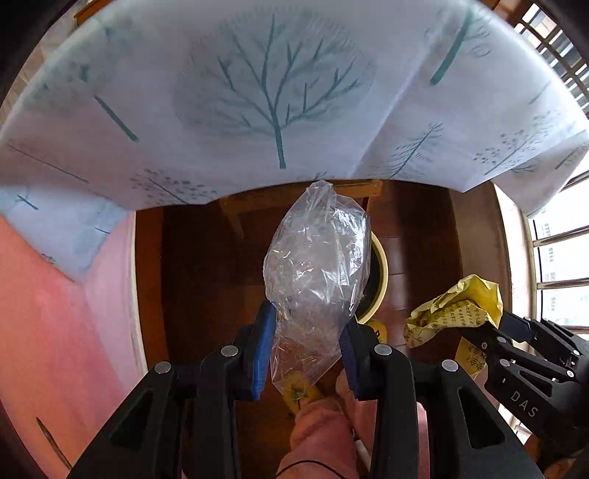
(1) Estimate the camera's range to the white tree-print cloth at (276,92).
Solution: Estimated at 87 mm.
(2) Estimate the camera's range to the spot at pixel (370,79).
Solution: Estimated at 81 mm.
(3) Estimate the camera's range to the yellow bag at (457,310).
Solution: Estimated at 124 mm.
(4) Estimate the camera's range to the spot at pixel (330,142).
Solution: Estimated at 134 mm.
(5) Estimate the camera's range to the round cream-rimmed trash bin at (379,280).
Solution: Estimated at 455 mm.
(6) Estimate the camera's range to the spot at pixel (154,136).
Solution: Estimated at 93 mm.
